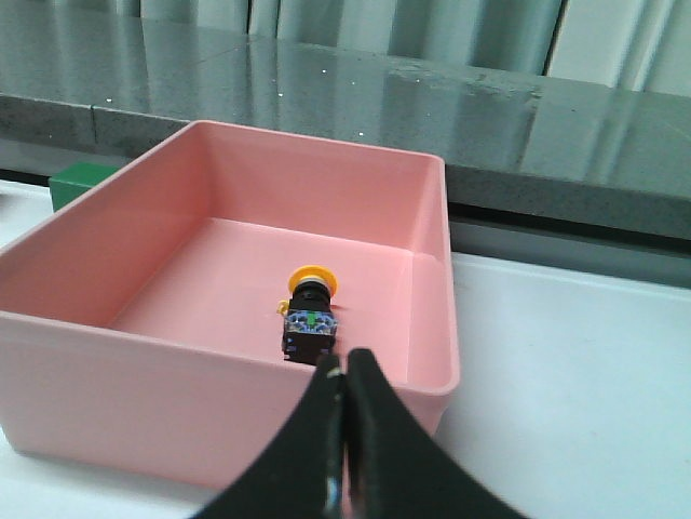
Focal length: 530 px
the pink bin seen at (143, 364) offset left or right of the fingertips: left by 0.091 m
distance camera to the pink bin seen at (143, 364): 0.236 m
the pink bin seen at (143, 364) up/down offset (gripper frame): down by 0.060 m
